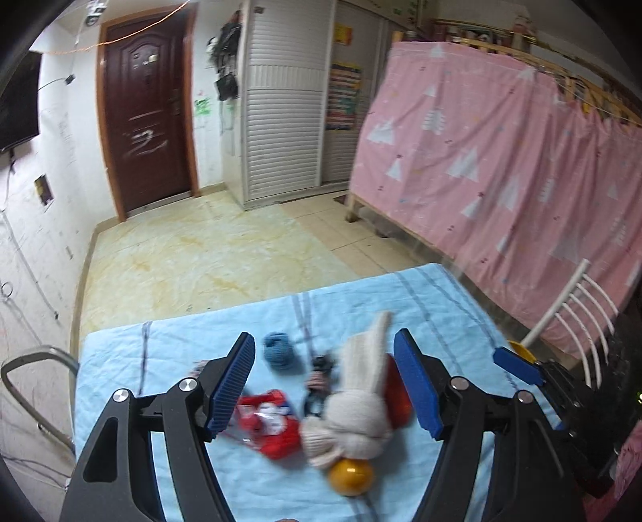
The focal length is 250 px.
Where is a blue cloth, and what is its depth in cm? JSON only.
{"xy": [426, 301], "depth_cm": 33.3}
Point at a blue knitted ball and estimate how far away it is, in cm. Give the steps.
Position in the image: (277, 348)
Edge pixels: (263, 351), (293, 351)
Span in the image = 293 - 263 = 30 px
Actual span: about 3.0 cm
Distance from the camera = focal length * actual span / span in the image = 250 * 3.0 / 30 = 25.0 cm
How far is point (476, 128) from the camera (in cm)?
100.1
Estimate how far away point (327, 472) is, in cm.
16.3
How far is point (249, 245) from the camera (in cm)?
164.0
